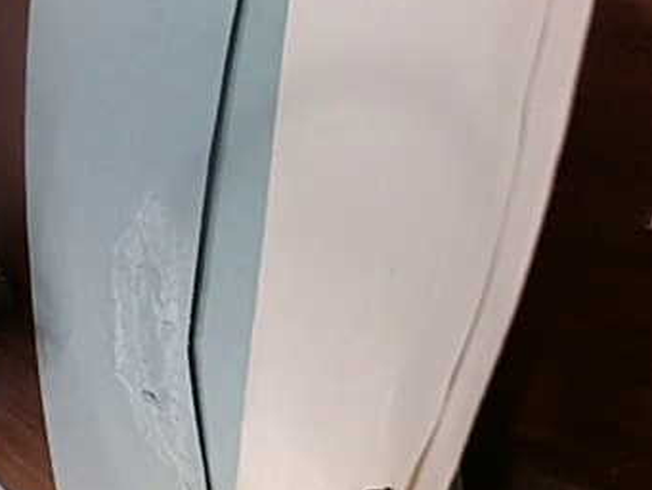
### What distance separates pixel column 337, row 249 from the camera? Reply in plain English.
The camera is 12.0 cm from pixel column 337, row 249.

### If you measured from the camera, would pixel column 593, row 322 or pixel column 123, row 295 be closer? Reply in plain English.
Pixel column 593, row 322, I think.

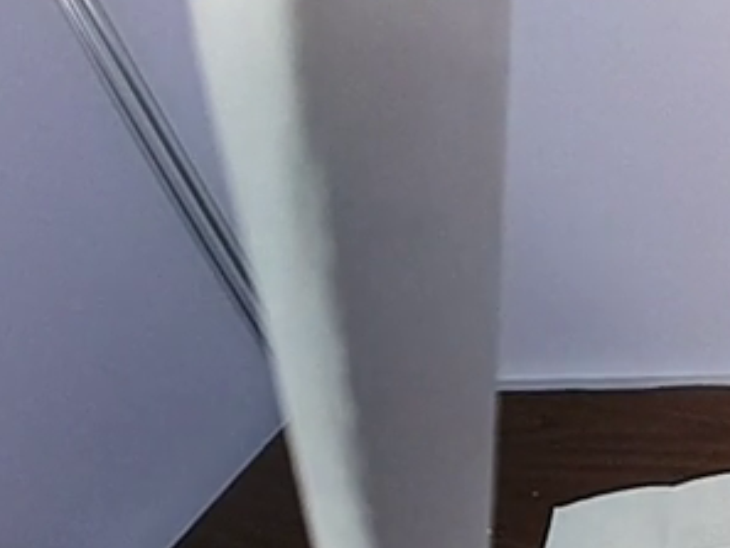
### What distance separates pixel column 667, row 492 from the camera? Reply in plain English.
The camera is 54.8 cm from pixel column 667, row 492.

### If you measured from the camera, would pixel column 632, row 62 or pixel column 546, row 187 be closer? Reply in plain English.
Pixel column 632, row 62, I think.

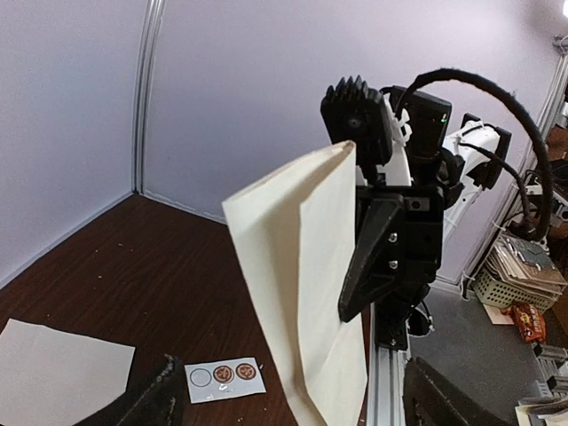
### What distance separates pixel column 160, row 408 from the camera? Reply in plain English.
The camera is 7.3 cm from pixel column 160, row 408.

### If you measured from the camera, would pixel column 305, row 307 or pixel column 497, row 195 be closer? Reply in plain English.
Pixel column 305, row 307, I think.

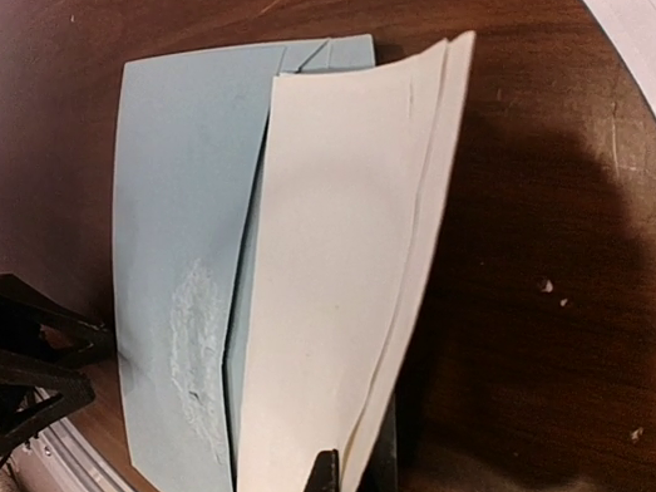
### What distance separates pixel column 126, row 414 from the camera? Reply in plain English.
The camera is 20.4 cm from pixel column 126, row 414.

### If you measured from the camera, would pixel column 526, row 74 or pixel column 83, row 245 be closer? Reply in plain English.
Pixel column 526, row 74, I think.

